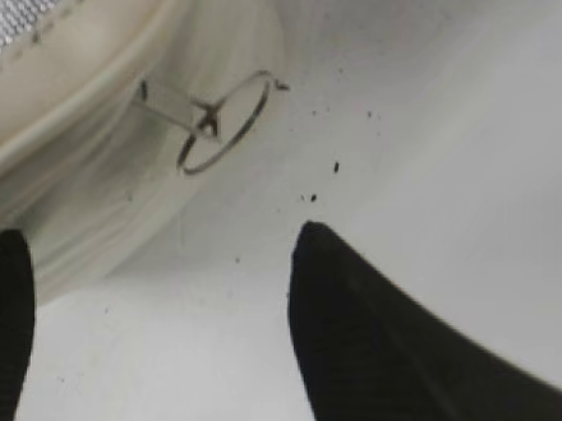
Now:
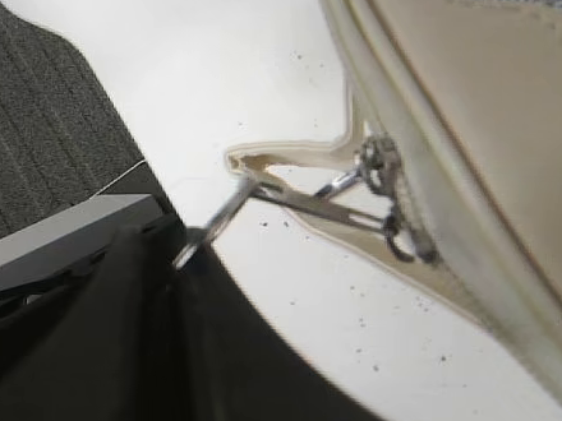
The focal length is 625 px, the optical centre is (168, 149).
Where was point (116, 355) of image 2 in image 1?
on the gripper
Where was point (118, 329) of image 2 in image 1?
on the gripper
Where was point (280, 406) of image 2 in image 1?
on the gripper
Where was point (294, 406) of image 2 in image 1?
on the gripper
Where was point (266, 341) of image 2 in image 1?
on the gripper
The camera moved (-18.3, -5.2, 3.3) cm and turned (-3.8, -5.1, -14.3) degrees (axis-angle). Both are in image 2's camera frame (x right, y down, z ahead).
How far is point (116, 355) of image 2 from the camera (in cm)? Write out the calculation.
Match in image 1: it moves with the camera, so can't triangulate
Estimated depth ≈ 7.7 cm
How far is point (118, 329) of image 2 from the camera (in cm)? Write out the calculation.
Match in image 1: it moves with the camera, so can't triangulate
Estimated depth ≈ 8.3 cm
